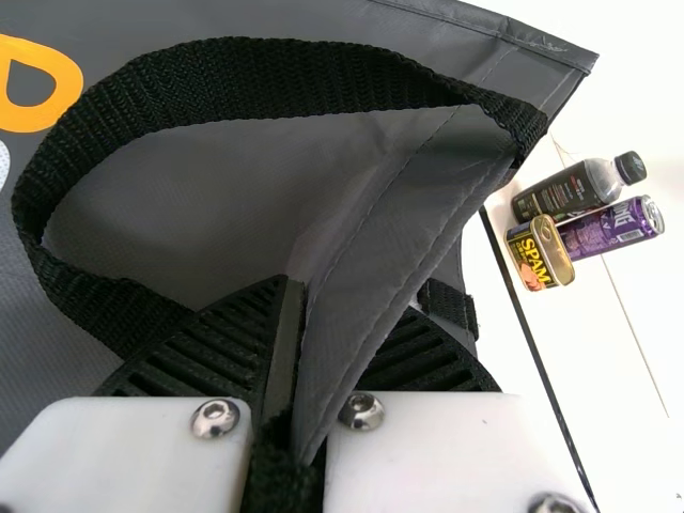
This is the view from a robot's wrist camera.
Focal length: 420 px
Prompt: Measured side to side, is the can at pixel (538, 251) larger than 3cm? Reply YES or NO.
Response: YES.

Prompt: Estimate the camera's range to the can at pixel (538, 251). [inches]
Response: About 21.8in.

